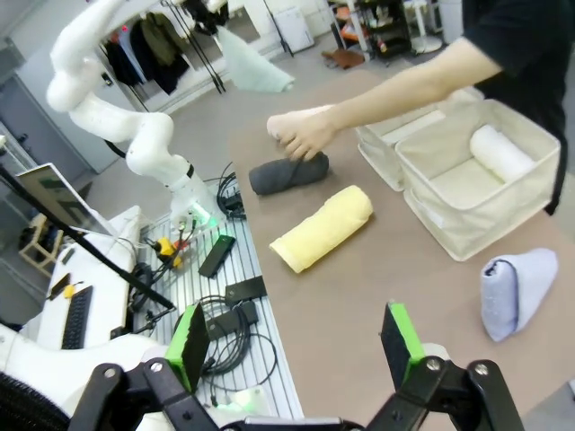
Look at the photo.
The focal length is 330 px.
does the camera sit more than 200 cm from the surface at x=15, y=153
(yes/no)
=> Yes
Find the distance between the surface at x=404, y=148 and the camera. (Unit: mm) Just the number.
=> 611
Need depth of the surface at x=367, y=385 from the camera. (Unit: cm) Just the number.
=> 47.9
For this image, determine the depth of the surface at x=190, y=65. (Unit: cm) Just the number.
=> 391.5
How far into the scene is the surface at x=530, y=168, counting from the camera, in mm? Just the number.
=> 436
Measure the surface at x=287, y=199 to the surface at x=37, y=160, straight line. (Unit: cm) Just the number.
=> 396.9
